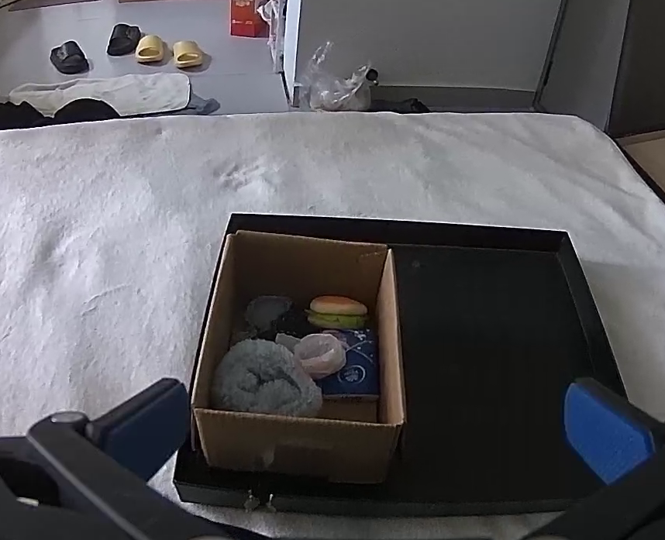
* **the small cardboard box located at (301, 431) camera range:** 39 centimetres
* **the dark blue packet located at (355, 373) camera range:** 50 centimetres
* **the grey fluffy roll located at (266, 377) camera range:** 44 centimetres
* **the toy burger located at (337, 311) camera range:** 52 centimetres
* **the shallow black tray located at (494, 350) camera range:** 57 centimetres
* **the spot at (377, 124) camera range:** 91 centimetres
